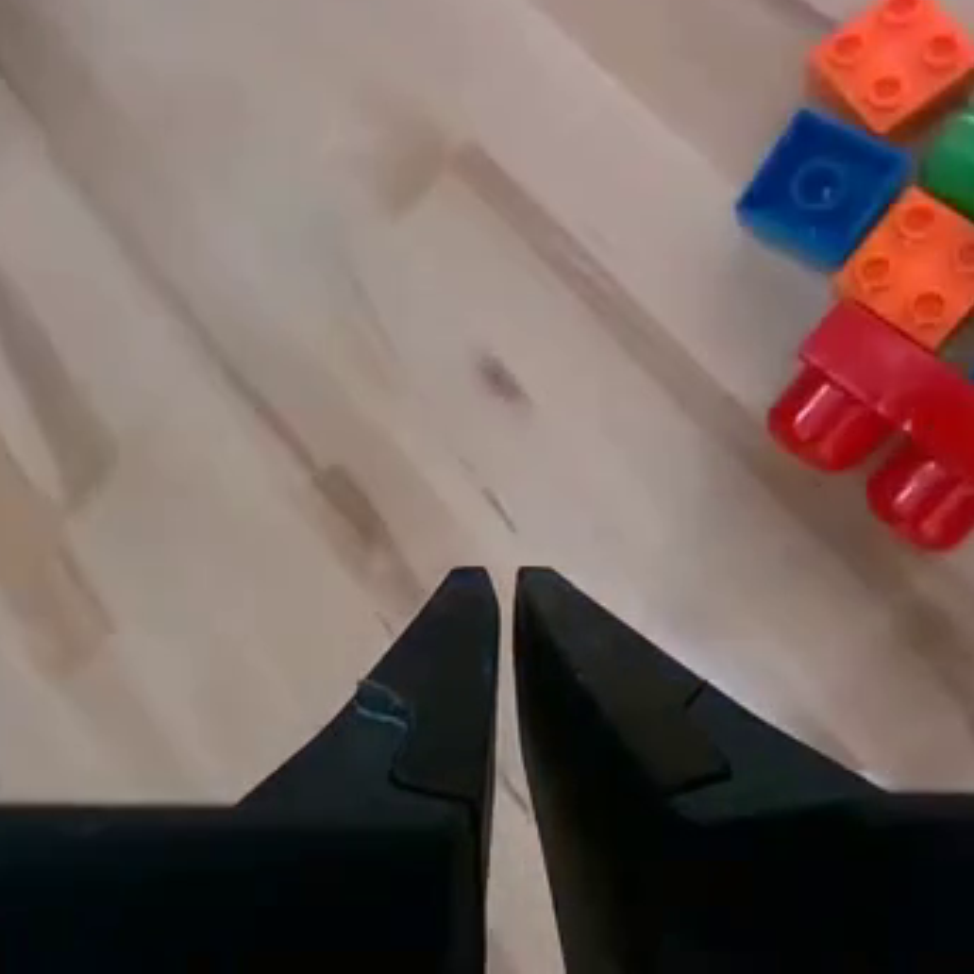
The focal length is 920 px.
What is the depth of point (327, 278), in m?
0.328
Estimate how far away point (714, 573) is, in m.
0.267
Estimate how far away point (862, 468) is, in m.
0.254
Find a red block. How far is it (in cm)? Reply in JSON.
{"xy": [873, 389], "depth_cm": 22.7}
